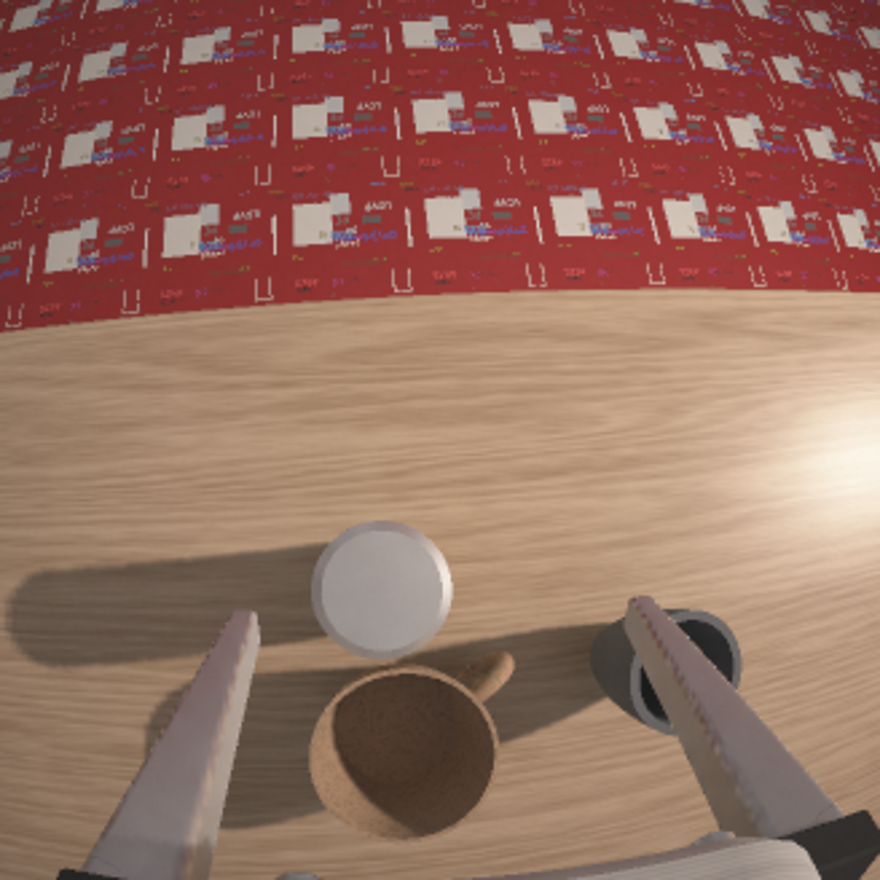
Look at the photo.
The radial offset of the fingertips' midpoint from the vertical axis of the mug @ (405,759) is 0.08 metres.
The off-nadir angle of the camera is 13°.
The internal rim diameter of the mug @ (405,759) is 0.08 metres.
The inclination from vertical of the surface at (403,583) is 90°.
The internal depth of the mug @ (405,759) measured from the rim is 0.07 metres.
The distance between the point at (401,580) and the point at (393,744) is 0.16 metres.
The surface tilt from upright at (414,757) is 90°.
